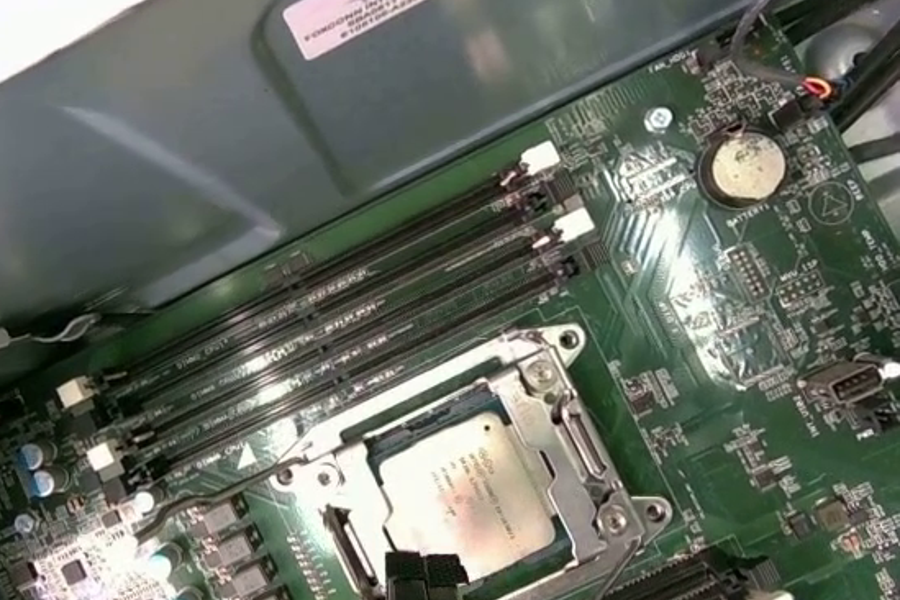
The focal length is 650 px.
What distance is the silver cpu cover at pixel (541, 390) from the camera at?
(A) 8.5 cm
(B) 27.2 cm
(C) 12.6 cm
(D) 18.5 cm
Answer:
(D) 18.5 cm
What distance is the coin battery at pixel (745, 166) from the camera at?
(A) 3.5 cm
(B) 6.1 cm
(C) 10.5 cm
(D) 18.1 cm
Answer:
(D) 18.1 cm
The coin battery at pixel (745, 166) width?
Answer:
2.3 cm
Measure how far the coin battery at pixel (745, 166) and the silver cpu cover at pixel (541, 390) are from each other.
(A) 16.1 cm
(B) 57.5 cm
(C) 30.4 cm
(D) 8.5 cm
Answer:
(D) 8.5 cm
